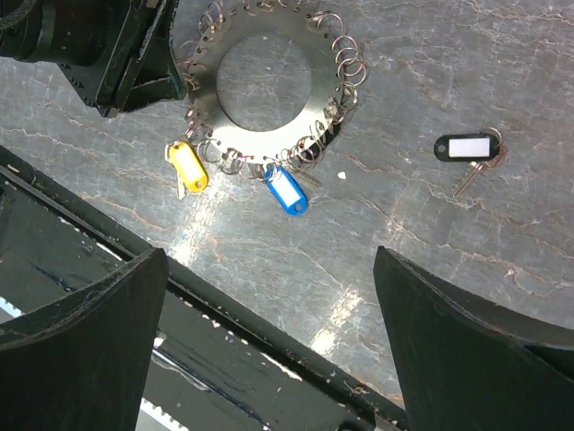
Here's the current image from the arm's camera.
Input: The yellow key near x=188, y=165 or the blue key near x=285, y=188: which is farther from the fingertips of the gripper?
Output: the yellow key
Input: Relative to the black key near x=467, y=146, tell me if the blue key near x=285, y=188 is right or left in the image.
Output: left
